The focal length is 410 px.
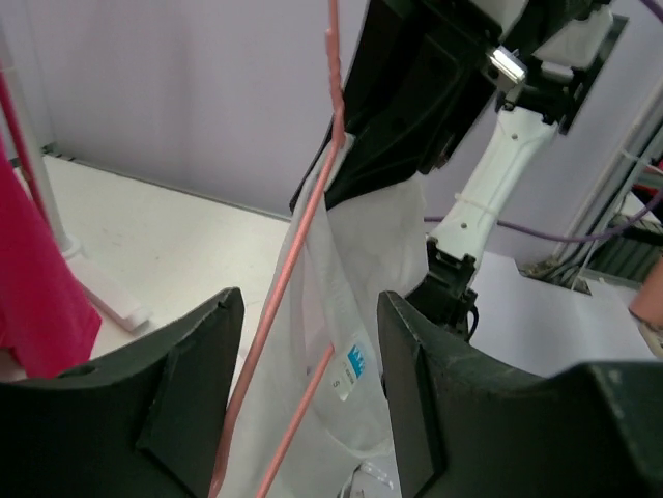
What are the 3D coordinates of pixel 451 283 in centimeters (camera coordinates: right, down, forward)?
(13.9, 3.4, 44.2)

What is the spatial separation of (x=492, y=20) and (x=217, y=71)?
2.050ft

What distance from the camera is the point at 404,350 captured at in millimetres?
101

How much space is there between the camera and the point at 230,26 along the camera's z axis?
656mm

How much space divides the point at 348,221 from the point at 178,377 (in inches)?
6.27

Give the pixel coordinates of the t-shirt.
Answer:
[357, 280]

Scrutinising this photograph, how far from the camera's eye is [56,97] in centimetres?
79.4

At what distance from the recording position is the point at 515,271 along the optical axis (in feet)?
2.419

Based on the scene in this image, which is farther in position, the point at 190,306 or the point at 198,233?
the point at 198,233

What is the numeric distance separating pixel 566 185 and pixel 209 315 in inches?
28.45

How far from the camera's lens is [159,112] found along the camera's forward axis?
76.2 cm

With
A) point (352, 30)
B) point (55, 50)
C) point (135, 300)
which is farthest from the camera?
point (55, 50)

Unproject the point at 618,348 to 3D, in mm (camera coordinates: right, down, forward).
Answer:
(454, 146, 618)

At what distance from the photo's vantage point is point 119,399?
0.210 feet

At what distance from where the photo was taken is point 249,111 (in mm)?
723

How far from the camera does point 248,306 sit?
0.554 meters

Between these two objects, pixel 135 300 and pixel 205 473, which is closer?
pixel 205 473

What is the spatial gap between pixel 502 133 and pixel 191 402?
47.2 centimetres
